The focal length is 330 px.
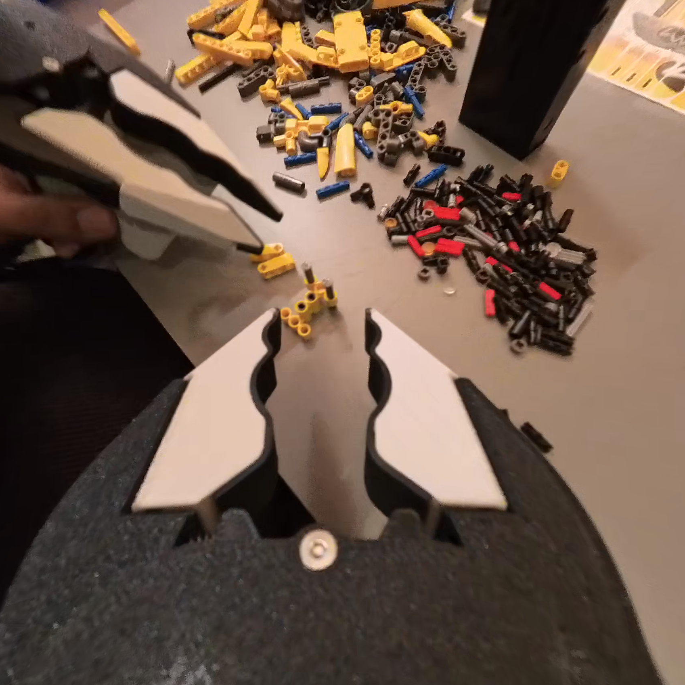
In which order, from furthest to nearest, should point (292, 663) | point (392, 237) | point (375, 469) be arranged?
point (392, 237) > point (375, 469) > point (292, 663)

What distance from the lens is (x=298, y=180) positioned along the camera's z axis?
0.744 feet

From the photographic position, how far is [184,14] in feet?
1.019

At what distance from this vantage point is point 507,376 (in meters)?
0.182

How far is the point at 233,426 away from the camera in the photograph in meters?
0.077

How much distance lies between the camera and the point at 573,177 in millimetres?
221

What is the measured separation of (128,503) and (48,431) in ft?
0.444

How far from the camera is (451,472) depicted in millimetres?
70

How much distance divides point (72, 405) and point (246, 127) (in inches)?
9.20

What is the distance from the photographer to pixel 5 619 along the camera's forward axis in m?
0.045

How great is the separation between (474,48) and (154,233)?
0.286 metres

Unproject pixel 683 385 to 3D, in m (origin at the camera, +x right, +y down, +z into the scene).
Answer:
(0.174, 0.023, 0.176)

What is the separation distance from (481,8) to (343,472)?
1.225 feet

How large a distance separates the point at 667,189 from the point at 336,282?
213mm

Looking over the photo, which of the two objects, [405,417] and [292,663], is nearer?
[292,663]

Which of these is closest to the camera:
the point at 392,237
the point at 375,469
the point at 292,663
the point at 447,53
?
the point at 292,663

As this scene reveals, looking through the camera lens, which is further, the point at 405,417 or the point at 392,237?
the point at 392,237

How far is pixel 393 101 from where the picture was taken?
0.804ft

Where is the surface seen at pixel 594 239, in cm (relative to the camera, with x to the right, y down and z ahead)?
(15.2, -6.2, 20.6)

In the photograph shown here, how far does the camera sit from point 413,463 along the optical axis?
0.071 metres

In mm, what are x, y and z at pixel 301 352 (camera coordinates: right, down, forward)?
(-25, 7, 194)

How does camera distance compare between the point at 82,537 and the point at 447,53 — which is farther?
the point at 447,53

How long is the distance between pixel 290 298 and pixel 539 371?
149mm
